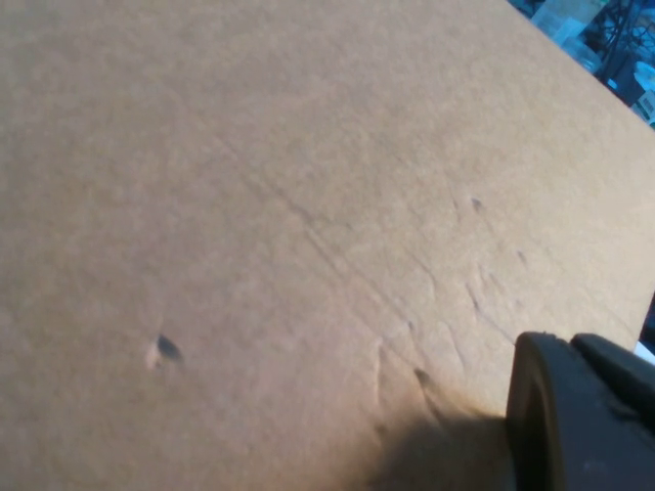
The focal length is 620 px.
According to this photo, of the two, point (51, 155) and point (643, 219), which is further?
point (643, 219)

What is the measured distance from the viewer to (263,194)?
11.8 centimetres

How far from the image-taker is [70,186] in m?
0.098

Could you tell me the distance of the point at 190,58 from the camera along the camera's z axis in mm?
132

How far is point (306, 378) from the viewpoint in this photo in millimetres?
98

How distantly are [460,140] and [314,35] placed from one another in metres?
0.047

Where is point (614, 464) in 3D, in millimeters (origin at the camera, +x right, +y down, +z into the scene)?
(35, 25, 74)

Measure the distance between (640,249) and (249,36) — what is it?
0.124 metres

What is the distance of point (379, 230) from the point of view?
0.128 m

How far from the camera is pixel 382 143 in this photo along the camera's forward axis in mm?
148

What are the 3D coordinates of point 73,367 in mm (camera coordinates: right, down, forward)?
(-32, 15, 82)

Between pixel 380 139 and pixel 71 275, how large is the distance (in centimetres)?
8.4

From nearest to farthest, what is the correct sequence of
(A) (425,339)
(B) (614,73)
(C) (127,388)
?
1. (C) (127,388)
2. (A) (425,339)
3. (B) (614,73)

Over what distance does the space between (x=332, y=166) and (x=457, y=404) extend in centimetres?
5.6

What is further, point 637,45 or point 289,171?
point 637,45

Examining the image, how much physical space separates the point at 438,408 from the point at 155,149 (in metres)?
0.068

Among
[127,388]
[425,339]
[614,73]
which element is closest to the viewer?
[127,388]

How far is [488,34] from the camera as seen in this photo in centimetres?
22.3

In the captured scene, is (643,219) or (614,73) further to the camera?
(614,73)

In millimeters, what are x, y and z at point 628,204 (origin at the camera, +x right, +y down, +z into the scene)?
(96, -16, 195)

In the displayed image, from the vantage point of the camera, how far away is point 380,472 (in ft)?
0.310

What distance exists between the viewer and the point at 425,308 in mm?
121

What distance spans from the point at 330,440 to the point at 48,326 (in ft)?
0.142
